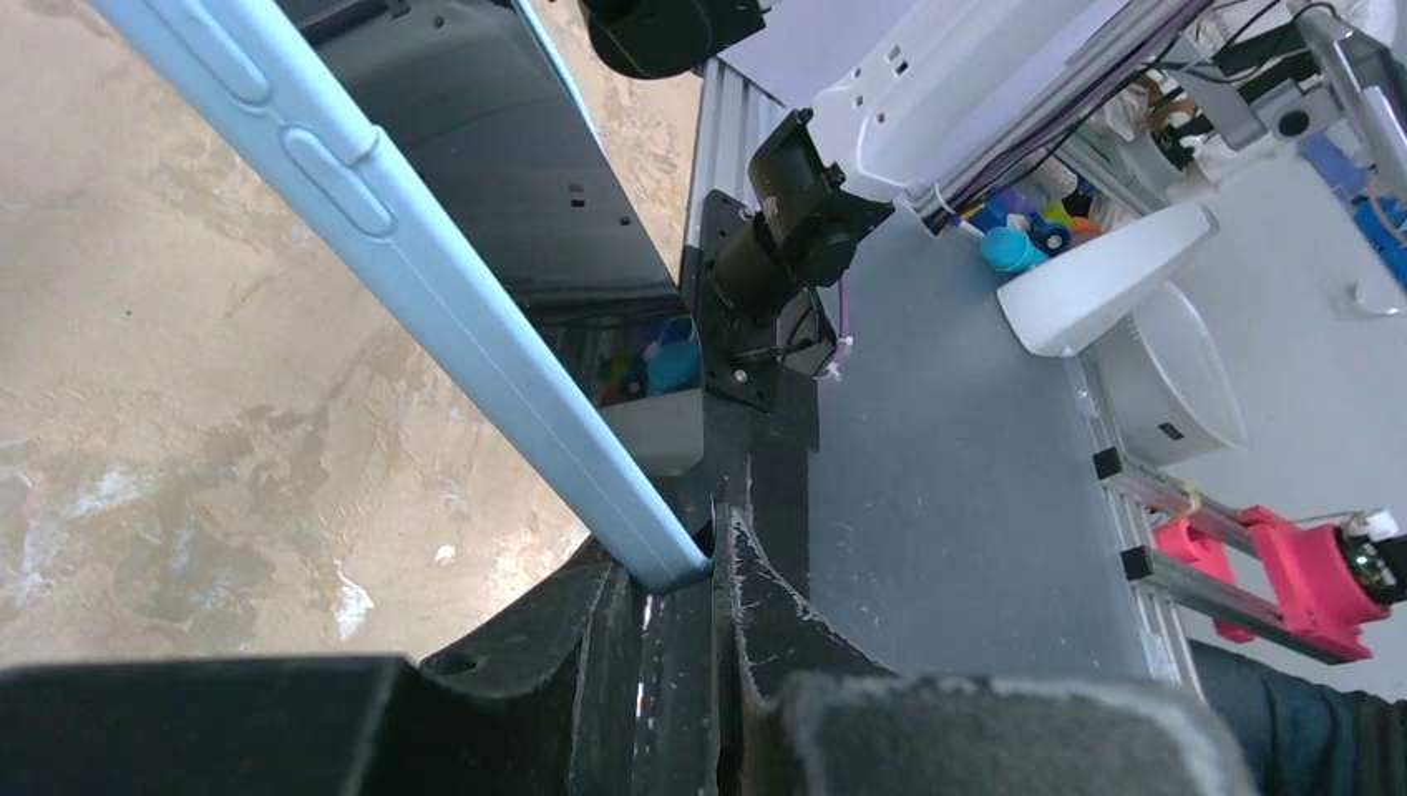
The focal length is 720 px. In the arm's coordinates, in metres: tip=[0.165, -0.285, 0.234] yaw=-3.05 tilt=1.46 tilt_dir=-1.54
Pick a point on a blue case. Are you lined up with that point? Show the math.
Blue case: at (226, 48)
Spot straight below the gripper: (430, 714)
Gap right in the image ~ -0.084 m
Gap up in the image ~ -0.002 m
Image right, in the arm's axes = (cos(yaw), sin(yaw)) = (cos(-3.05), sin(-3.05)) = (-0.996, -0.091)
Image up, in the arm's axes = (-sin(yaw), cos(yaw)) = (0.091, -0.996)
Move = gap right * image right + gap up * image up = -0.084 * (-0.996, -0.091) + (-0.002) * (0.091, -0.996) = (0.083, 0.010) m
New position = tip + move = (0.165, -0.285) + (0.083, 0.010) = (0.248, -0.275) m
Distance to move = sqrt(0.083**2 + 0.010**2) = 0.084 m
Lined up (within 0.02 m)? 0.084 >= 0.02, so no
